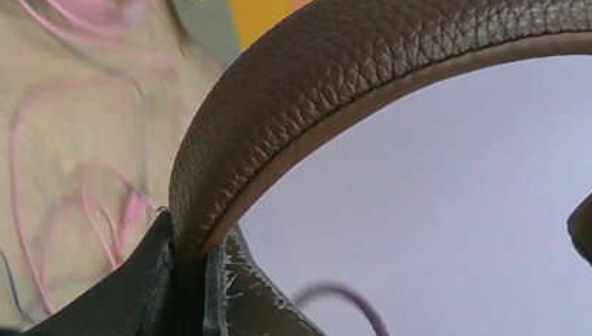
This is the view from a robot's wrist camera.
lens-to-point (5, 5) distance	56.2 cm.
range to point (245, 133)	10.5 cm.
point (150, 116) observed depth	75.5 cm.
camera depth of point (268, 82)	10.7 cm.
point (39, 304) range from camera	58.0 cm.
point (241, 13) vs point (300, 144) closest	Point (300, 144).
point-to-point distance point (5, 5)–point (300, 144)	55.9 cm.
